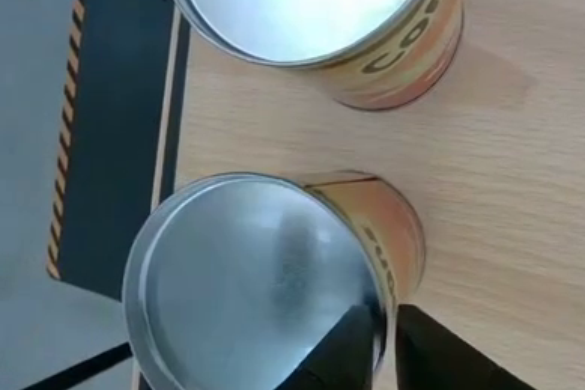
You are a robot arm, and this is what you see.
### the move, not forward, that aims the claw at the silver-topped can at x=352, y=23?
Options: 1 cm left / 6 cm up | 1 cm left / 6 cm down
1 cm left / 6 cm up

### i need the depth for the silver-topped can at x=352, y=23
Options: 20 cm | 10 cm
10 cm

